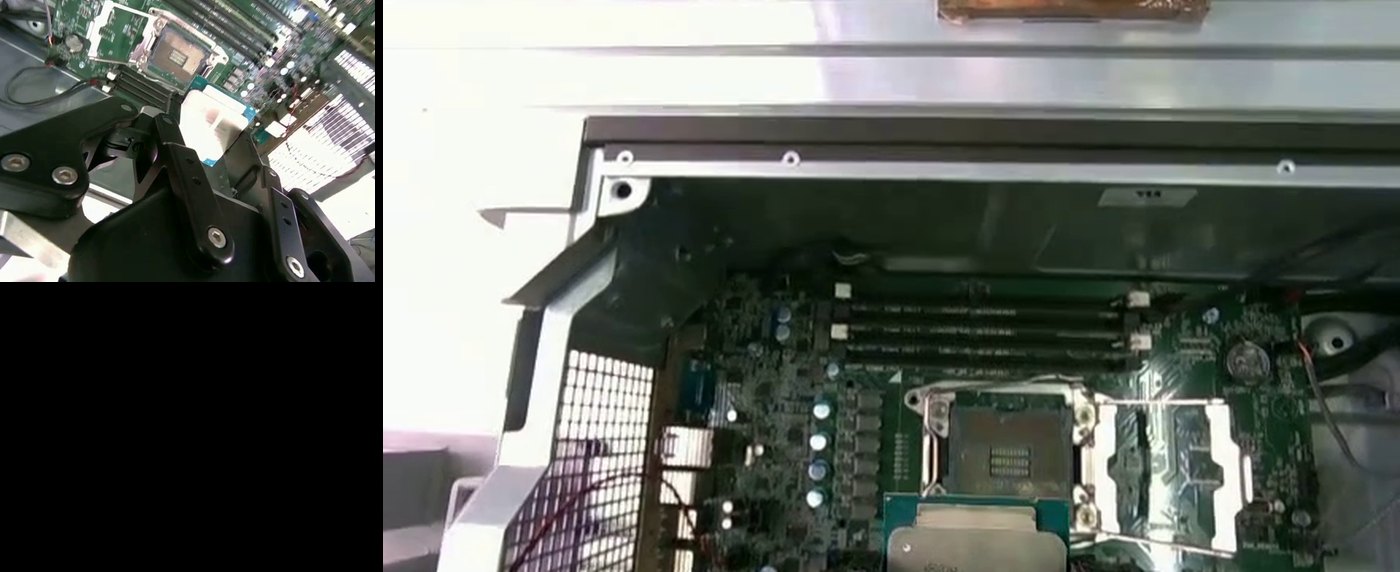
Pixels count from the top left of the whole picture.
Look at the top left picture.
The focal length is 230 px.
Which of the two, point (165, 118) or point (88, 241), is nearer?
point (88, 241)

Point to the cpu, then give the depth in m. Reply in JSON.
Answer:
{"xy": [214, 126], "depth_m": 0.147}

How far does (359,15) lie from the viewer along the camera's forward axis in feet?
0.754

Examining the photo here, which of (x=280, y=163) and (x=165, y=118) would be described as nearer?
(x=165, y=118)

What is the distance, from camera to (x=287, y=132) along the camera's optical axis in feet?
0.947

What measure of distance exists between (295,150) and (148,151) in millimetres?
323

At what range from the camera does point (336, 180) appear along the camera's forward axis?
0.627 ft

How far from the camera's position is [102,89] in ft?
0.951

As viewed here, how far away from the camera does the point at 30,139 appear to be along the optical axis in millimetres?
70

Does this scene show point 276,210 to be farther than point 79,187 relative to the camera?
Yes

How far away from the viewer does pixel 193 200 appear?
2.79 inches

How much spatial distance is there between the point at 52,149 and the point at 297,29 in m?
0.261

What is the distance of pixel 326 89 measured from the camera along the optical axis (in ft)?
0.844

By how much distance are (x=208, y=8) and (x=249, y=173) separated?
0.619 ft

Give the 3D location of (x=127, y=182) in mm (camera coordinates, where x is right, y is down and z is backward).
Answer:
(-59, 42, -228)

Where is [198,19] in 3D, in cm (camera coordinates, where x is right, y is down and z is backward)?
(1.3, -12.7, -24.5)

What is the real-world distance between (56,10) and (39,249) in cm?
28.0

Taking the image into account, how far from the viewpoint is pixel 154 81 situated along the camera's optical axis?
11.58 inches
